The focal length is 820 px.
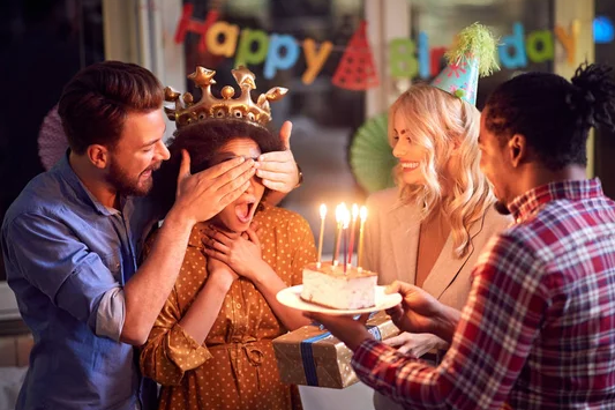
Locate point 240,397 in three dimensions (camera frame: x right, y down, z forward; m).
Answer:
(-0.17, 0.50, 2.16)

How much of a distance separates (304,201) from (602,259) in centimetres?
281

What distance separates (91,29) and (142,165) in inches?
78.0

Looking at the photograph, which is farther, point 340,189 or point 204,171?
point 340,189

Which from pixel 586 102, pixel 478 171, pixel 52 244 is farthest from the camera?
pixel 478 171

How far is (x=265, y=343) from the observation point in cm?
221

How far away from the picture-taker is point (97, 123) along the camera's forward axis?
2.04 m

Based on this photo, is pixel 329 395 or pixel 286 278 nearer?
pixel 286 278

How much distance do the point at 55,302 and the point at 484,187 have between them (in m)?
1.21

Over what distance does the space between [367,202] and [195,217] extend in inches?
27.1

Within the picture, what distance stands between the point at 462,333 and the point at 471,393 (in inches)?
4.4

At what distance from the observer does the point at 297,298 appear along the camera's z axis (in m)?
1.84

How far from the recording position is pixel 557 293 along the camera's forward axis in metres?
1.49

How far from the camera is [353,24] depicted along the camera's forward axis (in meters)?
4.08

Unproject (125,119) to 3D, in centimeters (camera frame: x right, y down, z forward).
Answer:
(-45, -21, 206)

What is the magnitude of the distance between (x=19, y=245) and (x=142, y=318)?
1.20ft

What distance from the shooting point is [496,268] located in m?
1.52

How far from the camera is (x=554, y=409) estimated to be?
158cm

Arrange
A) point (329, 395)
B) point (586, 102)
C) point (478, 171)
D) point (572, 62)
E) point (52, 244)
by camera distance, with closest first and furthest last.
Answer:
1. point (586, 102)
2. point (52, 244)
3. point (478, 171)
4. point (329, 395)
5. point (572, 62)

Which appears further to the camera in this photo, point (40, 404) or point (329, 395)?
point (329, 395)

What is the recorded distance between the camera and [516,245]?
1.51m

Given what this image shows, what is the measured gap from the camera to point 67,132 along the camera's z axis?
2.11 meters

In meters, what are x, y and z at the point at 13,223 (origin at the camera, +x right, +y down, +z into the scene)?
(-0.73, 0.05, 2.05)
